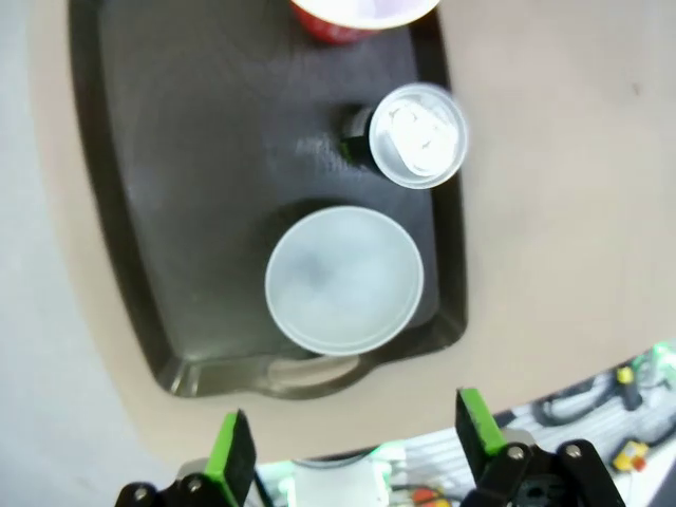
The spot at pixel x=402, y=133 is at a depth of 19.6 cm.
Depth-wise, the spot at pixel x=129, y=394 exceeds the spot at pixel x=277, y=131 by 6.0 cm.
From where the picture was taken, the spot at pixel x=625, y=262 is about 41.9 cm away.
